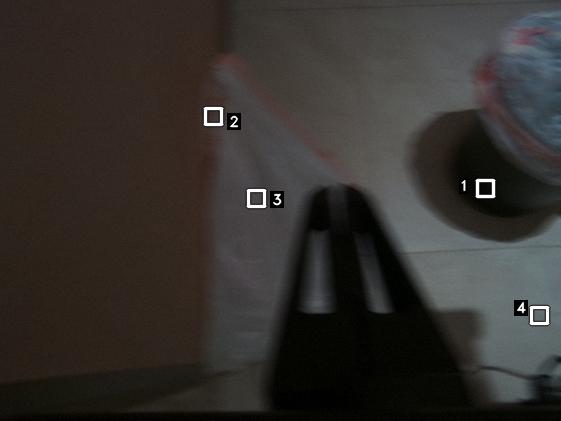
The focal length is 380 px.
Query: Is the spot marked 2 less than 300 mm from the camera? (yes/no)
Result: no
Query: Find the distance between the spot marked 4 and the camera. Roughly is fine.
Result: The spot marked 4 sits about 650 mm away.
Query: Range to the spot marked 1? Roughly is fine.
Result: I'd say 660 mm.
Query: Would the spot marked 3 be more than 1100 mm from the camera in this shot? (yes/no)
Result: no
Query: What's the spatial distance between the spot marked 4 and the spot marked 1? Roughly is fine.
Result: The distance is about 244 mm.
